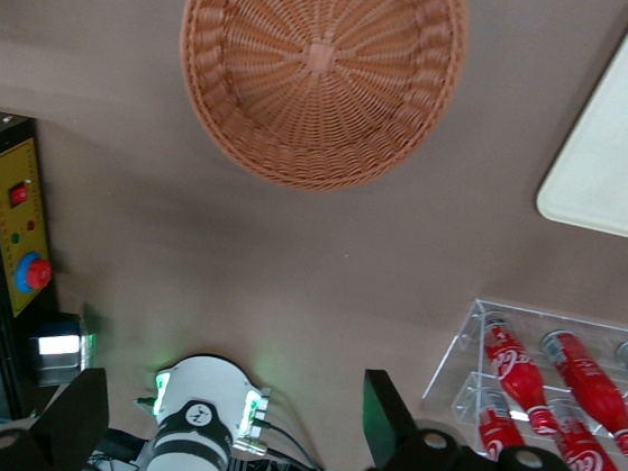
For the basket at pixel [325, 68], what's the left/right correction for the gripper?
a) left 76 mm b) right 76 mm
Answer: b
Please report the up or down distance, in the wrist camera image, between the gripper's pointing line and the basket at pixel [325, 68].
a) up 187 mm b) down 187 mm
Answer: a
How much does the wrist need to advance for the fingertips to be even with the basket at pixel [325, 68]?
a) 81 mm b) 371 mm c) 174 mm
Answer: b
